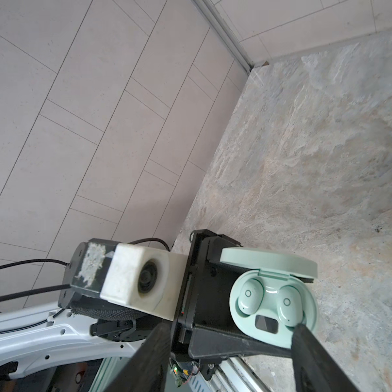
Query: Left of the end effector or right of it, where's the mint-green charging case at column 274, row 302?
[A] right
[B] left
Result: [A]
Query: how far ahead along the gripper direction is the mint-green charging case at column 274, row 302
[A] 7.1cm
[B] 3.8cm
[C] 25.2cm
[D] 13.3cm
Result: [B]
